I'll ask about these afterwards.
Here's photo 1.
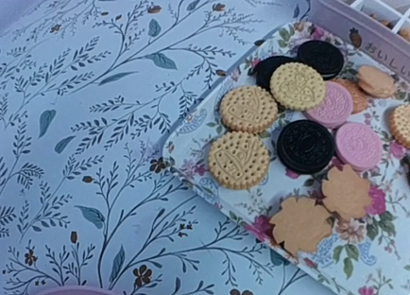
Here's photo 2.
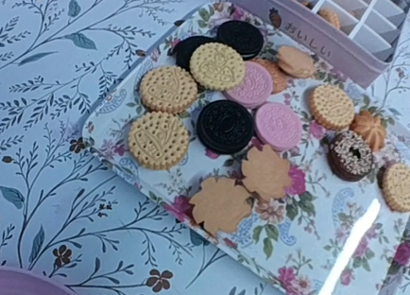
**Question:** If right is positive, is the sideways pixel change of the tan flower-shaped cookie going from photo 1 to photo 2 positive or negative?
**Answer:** negative

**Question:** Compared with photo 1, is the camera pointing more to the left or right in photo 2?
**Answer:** right

